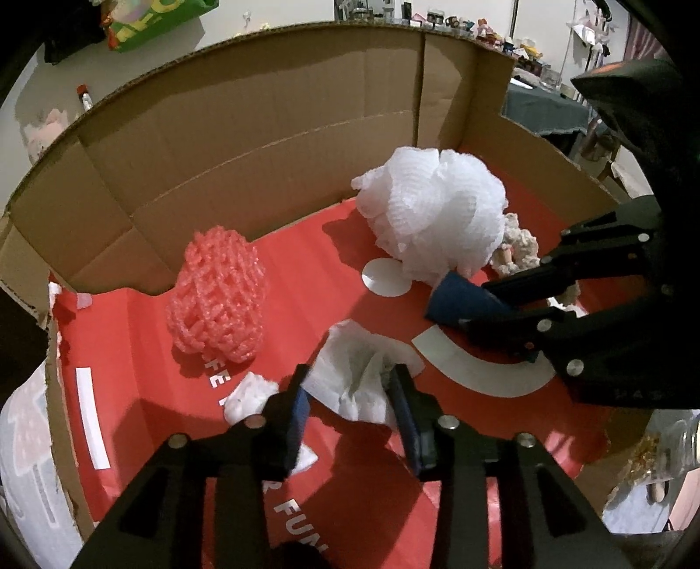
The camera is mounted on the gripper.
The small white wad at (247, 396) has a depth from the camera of 11cm.
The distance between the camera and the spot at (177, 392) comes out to 13cm.
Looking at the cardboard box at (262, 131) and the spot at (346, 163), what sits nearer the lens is the cardboard box at (262, 131).
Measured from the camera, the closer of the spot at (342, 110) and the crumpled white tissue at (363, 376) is the crumpled white tissue at (363, 376).
